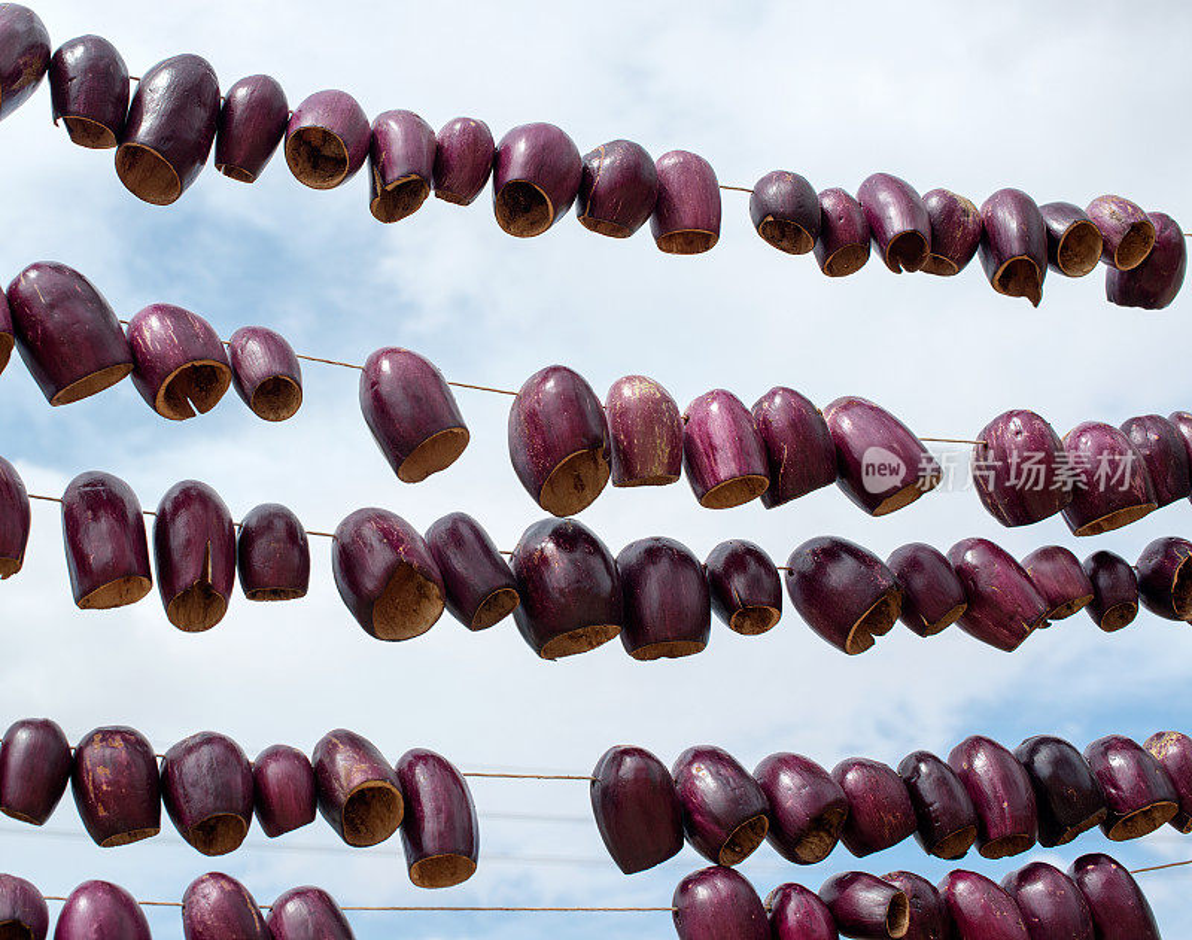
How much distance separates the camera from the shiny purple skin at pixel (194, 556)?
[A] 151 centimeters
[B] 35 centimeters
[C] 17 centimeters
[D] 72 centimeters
A
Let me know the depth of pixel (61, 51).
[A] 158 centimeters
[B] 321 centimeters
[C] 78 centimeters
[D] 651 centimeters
A
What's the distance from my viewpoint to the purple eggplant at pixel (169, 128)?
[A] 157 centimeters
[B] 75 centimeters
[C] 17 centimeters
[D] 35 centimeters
A
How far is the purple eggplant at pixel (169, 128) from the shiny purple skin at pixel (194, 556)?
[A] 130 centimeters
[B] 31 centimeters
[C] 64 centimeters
B
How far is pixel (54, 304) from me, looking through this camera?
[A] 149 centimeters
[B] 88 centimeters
A
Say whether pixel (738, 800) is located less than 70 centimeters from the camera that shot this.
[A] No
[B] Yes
A
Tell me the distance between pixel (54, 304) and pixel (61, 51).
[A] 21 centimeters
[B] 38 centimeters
A
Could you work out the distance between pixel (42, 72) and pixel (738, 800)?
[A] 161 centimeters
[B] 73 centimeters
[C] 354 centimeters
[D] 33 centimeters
B
